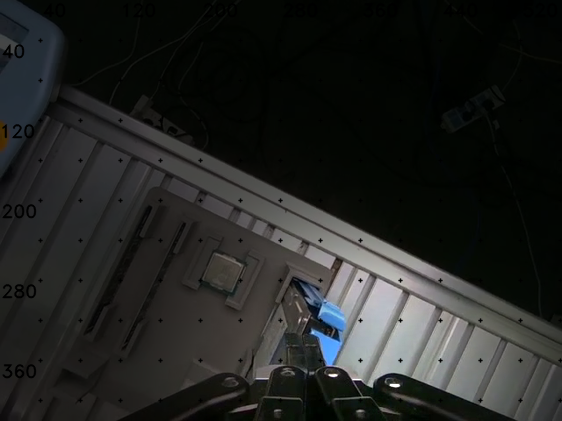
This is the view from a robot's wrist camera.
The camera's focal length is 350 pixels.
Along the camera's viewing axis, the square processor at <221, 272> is 34.2 cm out.
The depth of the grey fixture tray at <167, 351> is 35.2 cm.
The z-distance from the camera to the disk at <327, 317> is 20.0 cm.
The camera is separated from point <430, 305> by 36.9 cm.
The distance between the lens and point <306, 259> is 36.0 cm.
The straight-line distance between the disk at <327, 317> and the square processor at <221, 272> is 16.6 cm.
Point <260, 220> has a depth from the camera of 36.6 cm.
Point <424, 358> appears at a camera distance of 36.7 cm.
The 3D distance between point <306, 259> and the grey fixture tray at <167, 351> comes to 17.1 cm.
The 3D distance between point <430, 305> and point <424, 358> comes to 5.6 cm.
